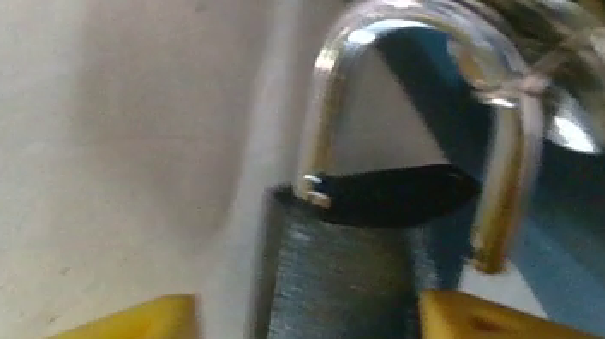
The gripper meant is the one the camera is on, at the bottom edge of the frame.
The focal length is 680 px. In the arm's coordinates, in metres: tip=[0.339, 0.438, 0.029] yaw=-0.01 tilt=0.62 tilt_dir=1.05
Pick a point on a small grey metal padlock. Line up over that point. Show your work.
Small grey metal padlock: pixel (340, 309)
Spot straight below the gripper: (307, 331)
Error right in the picture ≈ 0.003 m
Error up in the picture ≈ 0.004 m
Picture right, in the arm's axes = (cos(yaw), sin(yaw)) = (cos(-0.01), sin(-0.01)) = (1.000, -0.010)
Picture up, in the arm's axes = (-sin(yaw), cos(yaw)) = (0.010, 1.000)
Move = error right × picture right + error up × picture up = 0.003 × (1.000, -0.010) + 0.004 × (0.010, 1.000) = (0.003, 0.004) m
Target = tip + move = (0.339, 0.438) + (0.003, 0.004) = (0.342, 0.442) m
Length of the move = √(0.003² + 0.004²) = 0.005 m
Lined up before moving (within 0.02 m)? 0.005 < 0.02, so yes
